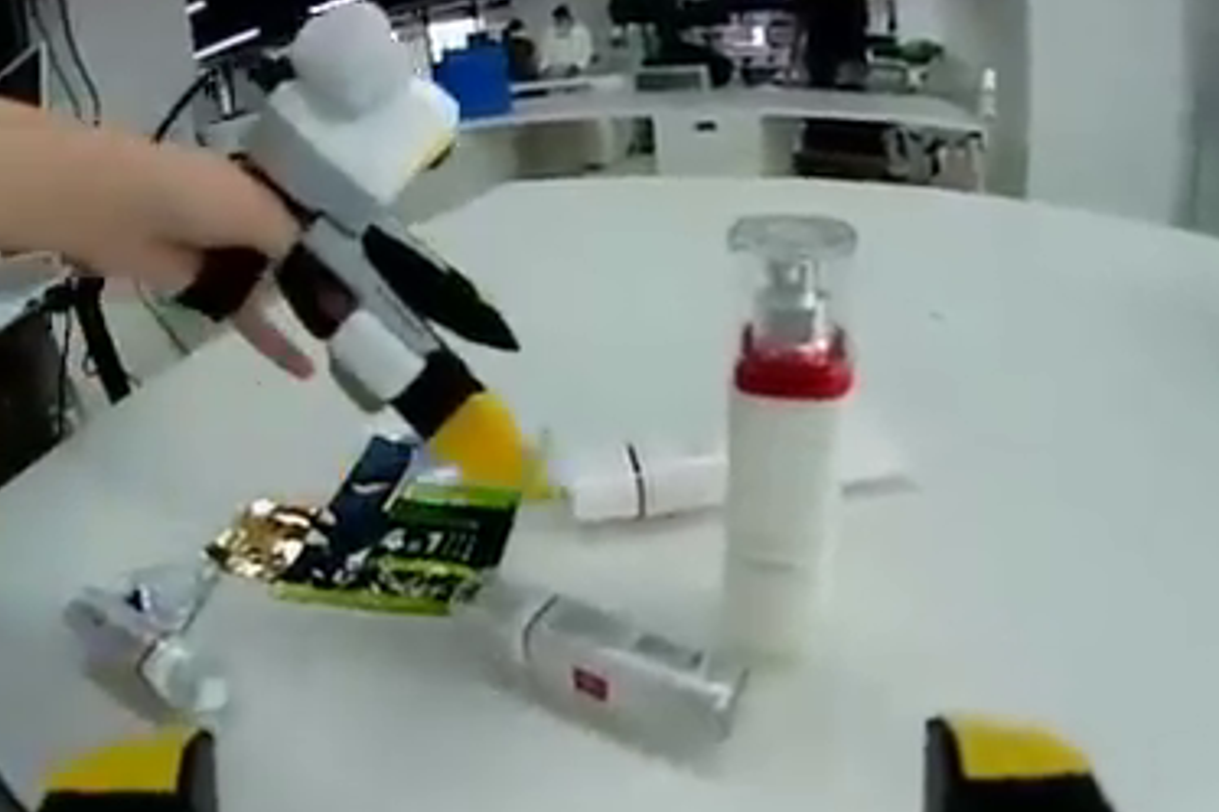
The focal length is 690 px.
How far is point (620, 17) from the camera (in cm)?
453.5
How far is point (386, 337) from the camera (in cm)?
23.4
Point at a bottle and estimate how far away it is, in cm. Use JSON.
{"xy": [793, 370], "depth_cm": 19.5}
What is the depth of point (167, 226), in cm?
20.9
